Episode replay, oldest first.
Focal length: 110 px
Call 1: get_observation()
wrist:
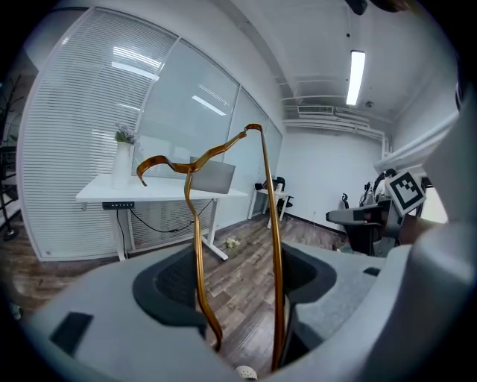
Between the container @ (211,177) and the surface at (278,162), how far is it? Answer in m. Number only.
3.108
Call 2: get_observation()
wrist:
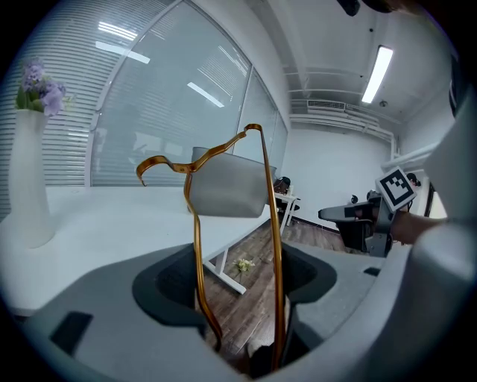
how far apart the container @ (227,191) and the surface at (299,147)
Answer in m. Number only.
3.298
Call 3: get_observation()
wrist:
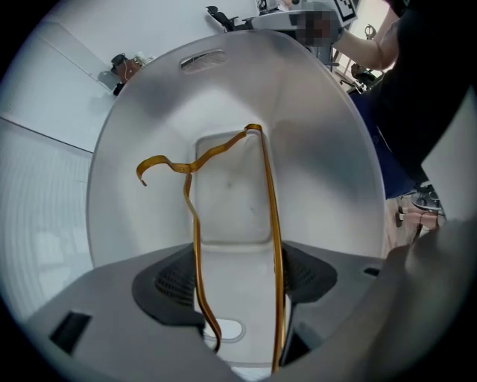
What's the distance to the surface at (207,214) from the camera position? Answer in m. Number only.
0.289
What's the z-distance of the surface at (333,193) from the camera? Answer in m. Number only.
0.244
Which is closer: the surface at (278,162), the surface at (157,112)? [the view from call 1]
surface at (157,112)
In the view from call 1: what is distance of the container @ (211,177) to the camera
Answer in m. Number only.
0.828
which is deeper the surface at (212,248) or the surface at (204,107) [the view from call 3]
surface at (204,107)
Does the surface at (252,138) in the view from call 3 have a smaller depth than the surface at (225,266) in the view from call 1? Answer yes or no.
Yes
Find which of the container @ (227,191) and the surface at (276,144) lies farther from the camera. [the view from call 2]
surface at (276,144)
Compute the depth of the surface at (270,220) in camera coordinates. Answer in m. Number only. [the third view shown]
0.262
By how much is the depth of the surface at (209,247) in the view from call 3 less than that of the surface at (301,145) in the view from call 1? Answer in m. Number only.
2.825
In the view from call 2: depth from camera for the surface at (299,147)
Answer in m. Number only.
2.897
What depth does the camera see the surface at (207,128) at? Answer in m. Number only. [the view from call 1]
1.231
